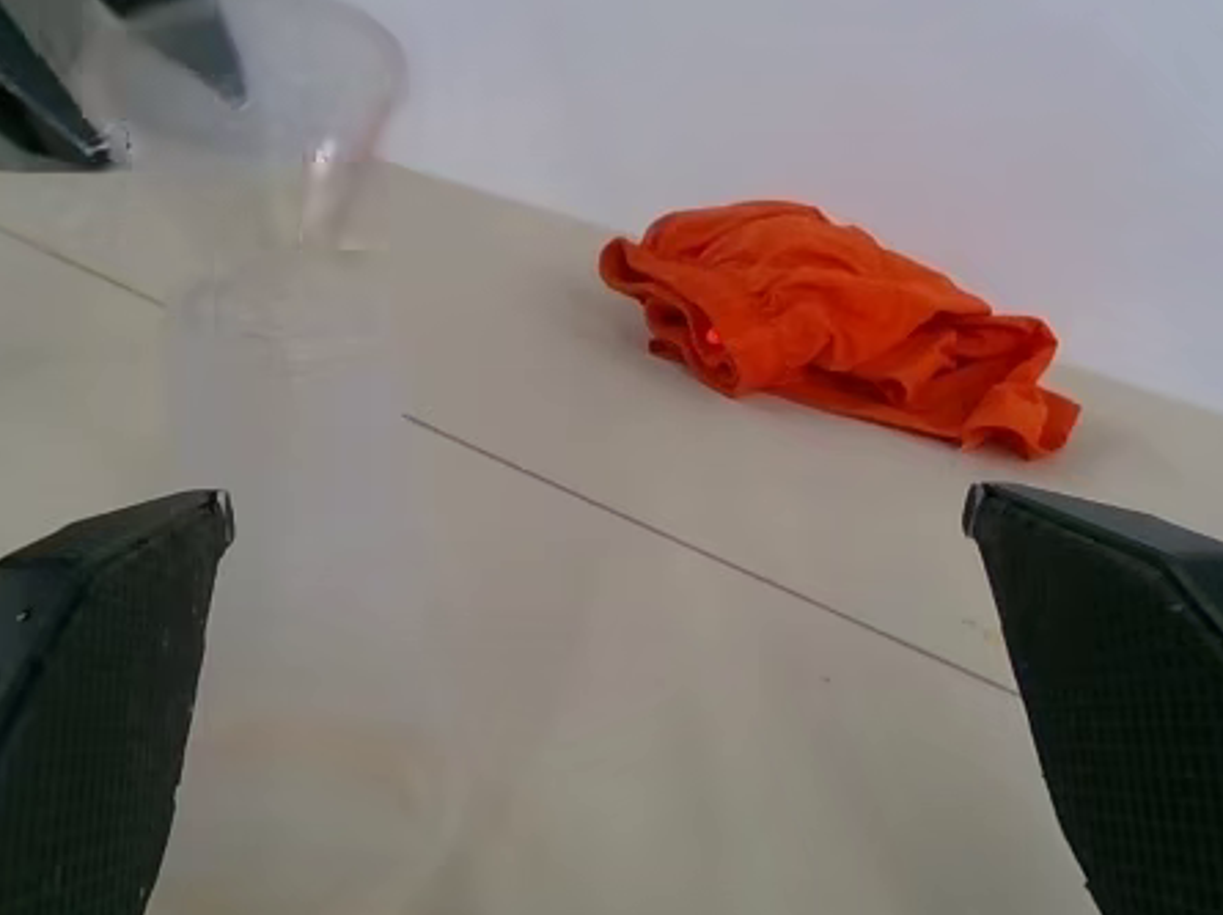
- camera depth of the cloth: 569 millimeters
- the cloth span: 252 millimeters
